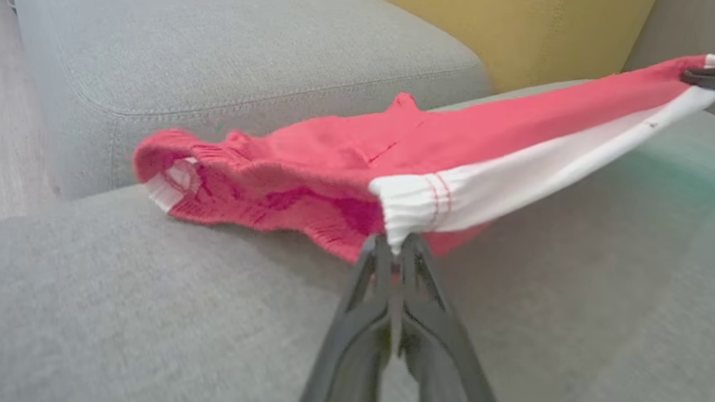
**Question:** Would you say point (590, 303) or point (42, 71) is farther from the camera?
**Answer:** Point (42, 71).

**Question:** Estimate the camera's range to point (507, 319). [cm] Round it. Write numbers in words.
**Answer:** Eighteen centimetres.

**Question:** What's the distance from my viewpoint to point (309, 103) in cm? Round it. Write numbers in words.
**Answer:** Forty-eight centimetres.

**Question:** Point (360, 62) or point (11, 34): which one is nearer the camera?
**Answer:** Point (360, 62).

